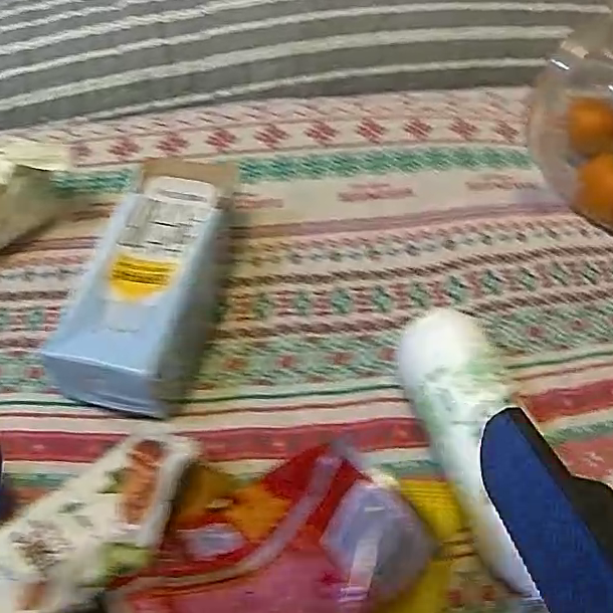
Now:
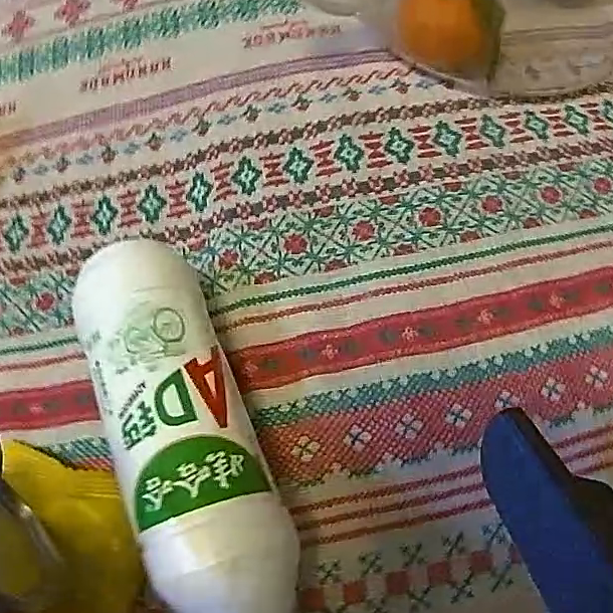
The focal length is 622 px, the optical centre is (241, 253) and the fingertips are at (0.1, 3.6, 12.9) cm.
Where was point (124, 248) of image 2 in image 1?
[446, 313]
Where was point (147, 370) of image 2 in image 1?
[491, 393]
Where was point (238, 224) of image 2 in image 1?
[493, 315]
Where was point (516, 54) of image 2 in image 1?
out of view
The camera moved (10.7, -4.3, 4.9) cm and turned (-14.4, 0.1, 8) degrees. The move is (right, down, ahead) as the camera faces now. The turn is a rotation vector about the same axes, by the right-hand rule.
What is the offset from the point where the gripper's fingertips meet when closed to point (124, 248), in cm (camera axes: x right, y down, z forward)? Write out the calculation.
In image 1: (446, 313)
Lens distortion: small
Without the rotation = (446, 313) rotated by (14.4, -0.1, -8) degrees = (443, 127)
Disparity in x = 443 − 124 = 319 px
Pixels from centre = 443 − 241 = 202 px
Depth = (focal length × move right − pixels from centre × move ahead) ÷ disparity = (622 × 10.7 − 202 × 4.9) ÷ 319 = (6655.4 − 989.8) ÷ 319 = 5665.6 ÷ 319 = 17.8 cm
Right of the camera = (x − centre x) × depth ÷ focal length = (124 − 241) × 17.8 ÷ 622 = -3.3 cm
Down from the camera = (y − centre y) × depth ÷ focal length = (248 − 253) × 17.8 ÷ 622 = -0.1 cm
Offset = (right, down, depth) − fingertips = (-3.3, -0.1, 17.8) − (0.1, 3.6, 12.9) = (-3.4, -3.7, 4.9) cm
Between the fingers? no
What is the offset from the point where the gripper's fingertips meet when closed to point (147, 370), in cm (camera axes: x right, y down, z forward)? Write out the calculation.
In image 1: (491, 393)
Lens distortion: too large to triangulate
Depth by eye ≈ 14.6 cm
Right of the camera = (x − centre x) × depth ÷ focal length = (147 − 241) × 14.6 ÷ 622 = -2.2 cm
Down from the camera = (y − centre y) × depth ÷ focal length = (370 − 253) × 14.6 ÷ 622 = 2.7 cm
Offset = (right, down, depth) − fingertips = (-2.2, 2.7, 14.6) − (0.1, 3.6, 12.9) = (-2.3, -0.9, 1.7) cm
Between the fingers? no
